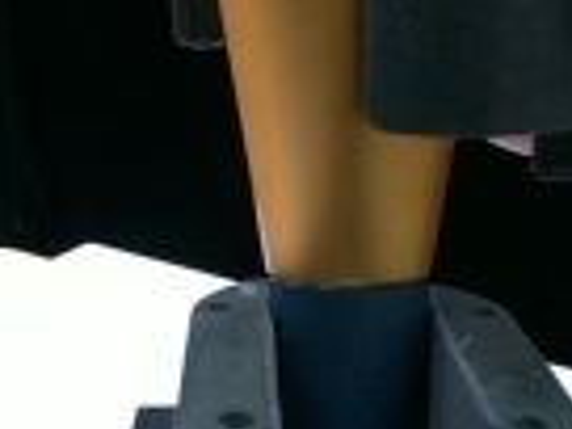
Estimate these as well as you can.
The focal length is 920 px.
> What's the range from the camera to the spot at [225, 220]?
4.2 feet
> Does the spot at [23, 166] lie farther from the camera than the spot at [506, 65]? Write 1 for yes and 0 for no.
1
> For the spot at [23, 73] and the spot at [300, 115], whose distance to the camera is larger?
The spot at [23, 73]
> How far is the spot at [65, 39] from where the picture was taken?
4.4 feet
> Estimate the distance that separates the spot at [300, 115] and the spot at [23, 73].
4.5 feet
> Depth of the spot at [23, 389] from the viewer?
1.5 feet
